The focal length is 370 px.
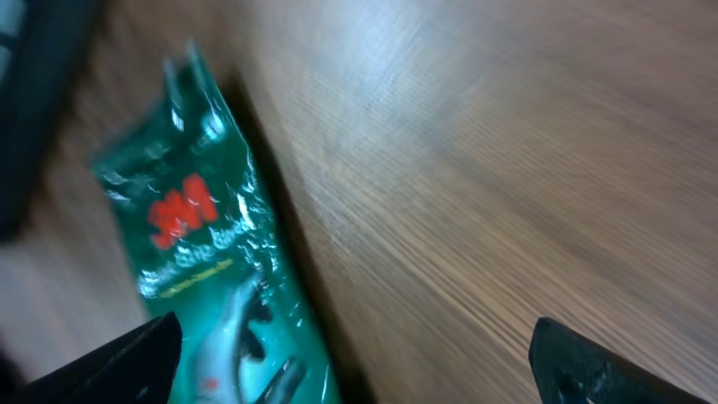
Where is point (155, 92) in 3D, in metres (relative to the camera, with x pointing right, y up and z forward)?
(-0.141, 0.076, 0.254)

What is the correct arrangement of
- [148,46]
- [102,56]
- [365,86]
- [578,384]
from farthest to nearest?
1. [102,56]
2. [148,46]
3. [365,86]
4. [578,384]

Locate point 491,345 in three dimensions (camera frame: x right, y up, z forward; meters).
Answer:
(0.062, -0.066, 0.166)

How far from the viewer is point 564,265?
6.04 inches

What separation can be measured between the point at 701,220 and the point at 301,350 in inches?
6.92

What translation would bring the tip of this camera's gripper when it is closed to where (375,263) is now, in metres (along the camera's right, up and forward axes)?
(0.010, 0.002, 0.094)

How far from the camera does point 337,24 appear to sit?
0.196 metres

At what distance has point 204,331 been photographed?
212 millimetres

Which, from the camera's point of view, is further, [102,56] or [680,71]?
[102,56]

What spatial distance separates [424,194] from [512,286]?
0.188 feet

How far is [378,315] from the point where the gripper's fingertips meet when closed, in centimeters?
9.8

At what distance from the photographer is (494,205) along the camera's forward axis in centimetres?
16.5

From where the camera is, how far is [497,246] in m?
0.164

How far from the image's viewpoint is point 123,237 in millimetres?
247

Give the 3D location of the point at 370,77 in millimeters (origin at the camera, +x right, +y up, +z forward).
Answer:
(8, 64, 188)

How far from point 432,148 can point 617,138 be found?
0.246 ft

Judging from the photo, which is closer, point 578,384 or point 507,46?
point 578,384

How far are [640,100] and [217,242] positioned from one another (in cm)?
21.4

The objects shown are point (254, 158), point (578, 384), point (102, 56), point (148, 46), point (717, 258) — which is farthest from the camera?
point (102, 56)

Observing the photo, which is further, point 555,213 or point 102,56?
point 102,56

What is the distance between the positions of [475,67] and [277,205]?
12.8 cm

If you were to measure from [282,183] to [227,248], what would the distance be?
0.048 m

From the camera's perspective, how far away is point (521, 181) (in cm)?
16.0

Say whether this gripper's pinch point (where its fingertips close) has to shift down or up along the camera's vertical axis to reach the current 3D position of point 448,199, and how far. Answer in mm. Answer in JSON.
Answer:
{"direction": "up", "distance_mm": 36}

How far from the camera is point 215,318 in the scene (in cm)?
20.9

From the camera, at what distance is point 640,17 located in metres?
0.141

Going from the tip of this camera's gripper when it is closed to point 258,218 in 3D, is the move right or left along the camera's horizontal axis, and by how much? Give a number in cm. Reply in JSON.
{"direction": "left", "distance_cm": 5.2}
